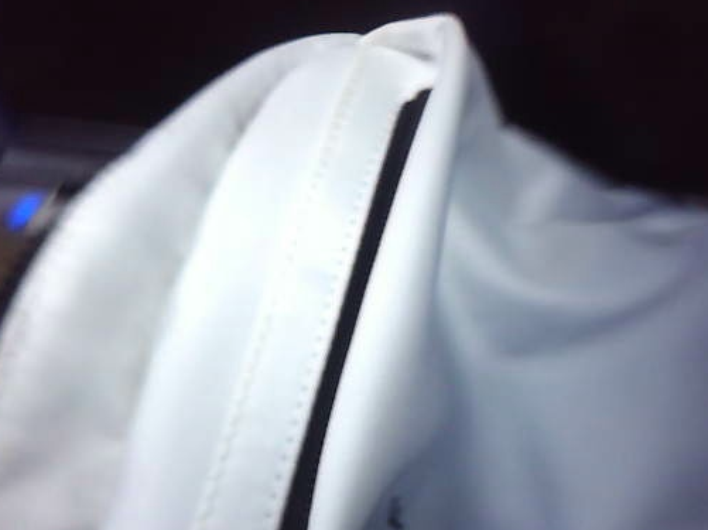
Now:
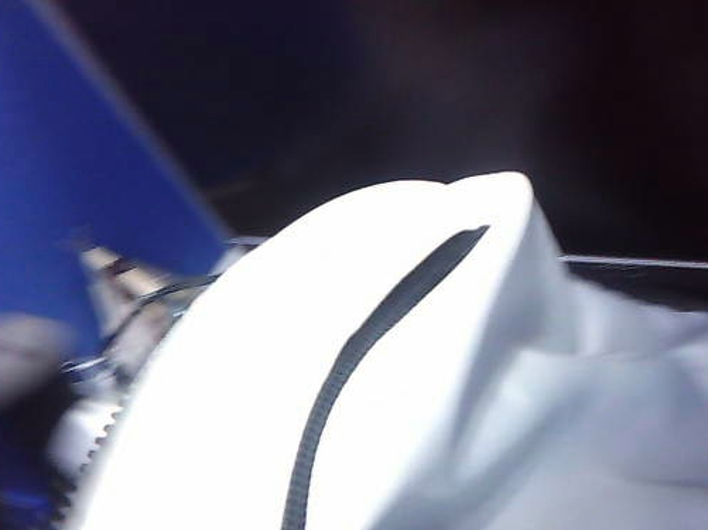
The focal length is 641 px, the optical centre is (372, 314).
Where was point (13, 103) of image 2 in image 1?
out of view
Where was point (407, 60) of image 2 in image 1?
out of view
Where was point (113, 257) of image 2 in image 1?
out of view
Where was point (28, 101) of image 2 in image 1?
out of view
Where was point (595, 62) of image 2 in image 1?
out of view
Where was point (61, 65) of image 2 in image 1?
out of view
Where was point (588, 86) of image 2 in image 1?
out of view
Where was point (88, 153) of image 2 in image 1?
out of view
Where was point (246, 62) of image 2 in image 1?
out of view
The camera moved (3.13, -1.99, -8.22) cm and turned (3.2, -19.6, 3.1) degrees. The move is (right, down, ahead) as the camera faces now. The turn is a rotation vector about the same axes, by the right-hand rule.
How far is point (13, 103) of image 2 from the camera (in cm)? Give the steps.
Match in image 1: out of view, so can't triangulate
Depth by eye ≈ 59.6 cm
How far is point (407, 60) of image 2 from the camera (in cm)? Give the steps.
Match in image 1: out of view, so can't triangulate
Depth by eye ≈ 30.0 cm
